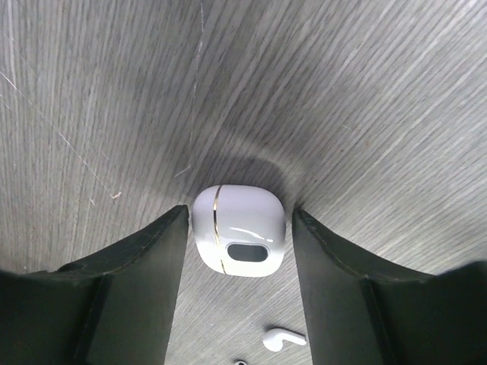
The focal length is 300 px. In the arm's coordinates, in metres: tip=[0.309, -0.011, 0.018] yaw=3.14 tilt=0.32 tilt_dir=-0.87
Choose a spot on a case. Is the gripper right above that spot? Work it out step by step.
Case: at (237, 230)
Where the gripper would land: (238, 218)
Error right in the image ≈ 0.004 m
Error up in the image ≈ 0.009 m (as if seen from straight overhead; perspective puts the point's pixel below the landing spot)
Image right, in the arm's axes = (cos(yaw), sin(yaw)) = (cos(3.14), sin(3.14)) = (-1.000, 0.002)
Image up, in the arm's axes = (-sin(yaw), cos(yaw)) = (-0.002, -1.000)
Move = error right × image right + error up × image up = 0.004 × (-1.000, 0.002) + 0.009 × (-0.002, -1.000) = (-0.004, -0.009) m
Target = tip + move = (0.309, -0.011) + (-0.004, -0.009) = (0.305, -0.020) m
Distance to move = √((-0.004)² + (-0.009)²) = 0.010 m
Lined up (within 0.02 m)? 0.010 < 0.02, so yes
